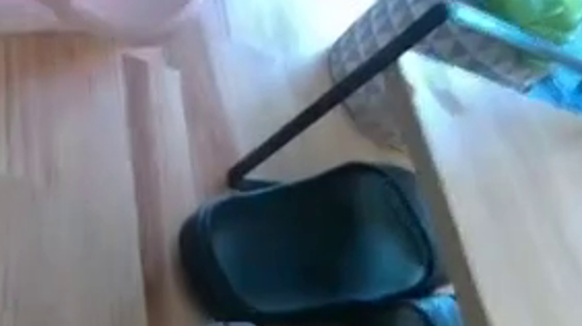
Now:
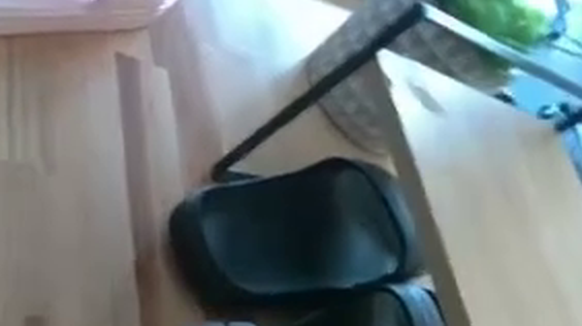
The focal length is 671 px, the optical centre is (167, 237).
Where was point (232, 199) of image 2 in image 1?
[246, 210]
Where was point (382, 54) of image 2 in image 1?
[406, 58]
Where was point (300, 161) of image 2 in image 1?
[320, 166]
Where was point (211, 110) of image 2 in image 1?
[225, 112]
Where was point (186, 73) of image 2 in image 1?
[198, 72]
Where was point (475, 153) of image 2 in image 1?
[507, 160]
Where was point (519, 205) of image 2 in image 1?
[555, 215]
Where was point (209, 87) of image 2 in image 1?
[222, 87]
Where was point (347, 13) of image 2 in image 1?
out of view
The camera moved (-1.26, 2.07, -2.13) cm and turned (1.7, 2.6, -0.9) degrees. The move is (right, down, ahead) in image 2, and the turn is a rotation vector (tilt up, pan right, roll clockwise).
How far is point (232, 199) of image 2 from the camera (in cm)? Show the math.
Same point in image 1: (246, 210)
Lens distortion: small
Without the rotation = (246, 210) rotated by (-1.7, -2.6, 0.9) degrees = (215, 231)
Disparity in y = 231 - 199 = 32 px
Pixels from centre = 231 - 237 = -6 px
Depth = (focal length · move down - pixels from centre · move ahead) / disparity = (671 · 2.07 - (-6) · (-2.13)) / 32 = (1388.97 - 12.78) / 32 = 1376.19 / 32 = 43.0 cm
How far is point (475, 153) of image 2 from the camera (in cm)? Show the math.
Same point in image 1: (507, 160)
Lens distortion: small
Without the rotation = (507, 160) rotated by (-1.7, -2.6, 0.9) degrees = (470, 187)
Disparity in y = 187 - 153 = 34 px
Pixels from centre = 187 - 237 = -50 px
Depth = (focal length · move down - pixels from centre · move ahead) / disparity = (671 · 2.07 - (-50) · (-2.13)) / 34 = (1388.97 - 106.5) / 34 = 1282.47 / 34 = 37.7 cm
